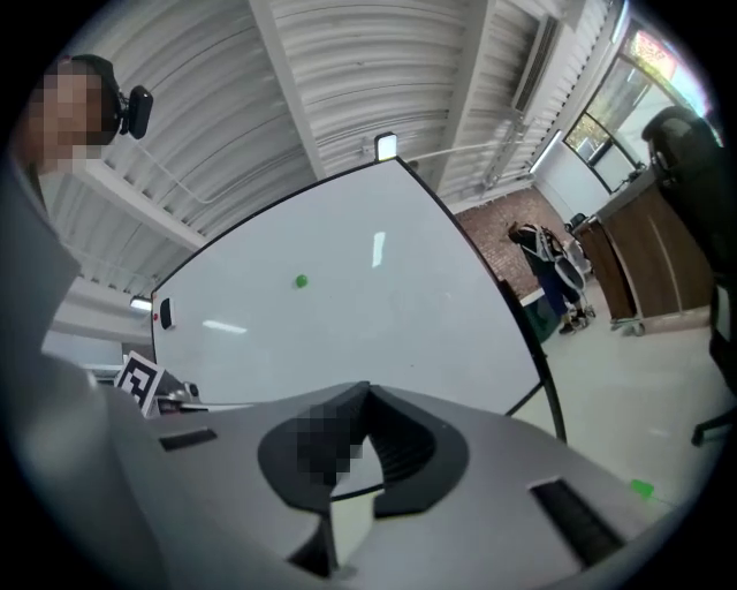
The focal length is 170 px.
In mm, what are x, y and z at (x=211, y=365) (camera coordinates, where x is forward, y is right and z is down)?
(390, -464, 219)

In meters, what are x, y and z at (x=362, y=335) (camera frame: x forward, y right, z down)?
(0.401, -0.013, 0.103)

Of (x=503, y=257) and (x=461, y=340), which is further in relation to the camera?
(x=503, y=257)

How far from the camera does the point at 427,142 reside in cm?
173.9

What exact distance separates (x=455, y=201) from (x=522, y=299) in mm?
2260

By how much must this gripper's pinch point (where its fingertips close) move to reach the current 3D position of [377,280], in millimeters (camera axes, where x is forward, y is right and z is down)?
(329, 31, -82)

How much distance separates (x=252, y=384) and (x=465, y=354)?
21.47 inches

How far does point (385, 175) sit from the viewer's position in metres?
0.54

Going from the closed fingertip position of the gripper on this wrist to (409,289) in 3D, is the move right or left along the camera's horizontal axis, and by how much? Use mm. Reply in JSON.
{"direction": "right", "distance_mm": 111}

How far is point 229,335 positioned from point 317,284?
301 millimetres

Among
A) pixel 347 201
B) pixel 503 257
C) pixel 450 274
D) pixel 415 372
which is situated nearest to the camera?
pixel 415 372

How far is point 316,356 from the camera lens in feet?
1.28

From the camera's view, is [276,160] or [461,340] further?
[276,160]

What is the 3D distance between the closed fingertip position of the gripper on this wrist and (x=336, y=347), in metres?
0.31

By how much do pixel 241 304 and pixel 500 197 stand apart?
4.67 metres

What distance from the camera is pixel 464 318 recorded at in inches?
15.71

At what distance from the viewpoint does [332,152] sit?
1.48 meters

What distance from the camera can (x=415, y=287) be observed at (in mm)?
426

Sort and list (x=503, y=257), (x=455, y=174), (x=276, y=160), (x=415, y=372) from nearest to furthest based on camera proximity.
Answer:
(x=415, y=372)
(x=276, y=160)
(x=455, y=174)
(x=503, y=257)

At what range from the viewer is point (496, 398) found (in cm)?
34.1

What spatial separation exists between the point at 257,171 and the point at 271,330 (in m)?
1.71

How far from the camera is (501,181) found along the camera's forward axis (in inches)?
108.67

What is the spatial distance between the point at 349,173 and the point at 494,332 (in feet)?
2.22

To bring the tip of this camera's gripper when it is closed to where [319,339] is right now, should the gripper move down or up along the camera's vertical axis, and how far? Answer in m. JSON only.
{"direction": "down", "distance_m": 0.061}

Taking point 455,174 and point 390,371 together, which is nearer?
point 390,371

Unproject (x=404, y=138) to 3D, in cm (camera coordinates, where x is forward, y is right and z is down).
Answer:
(160.8, 43.1, -177.5)

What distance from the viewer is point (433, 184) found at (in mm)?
2465
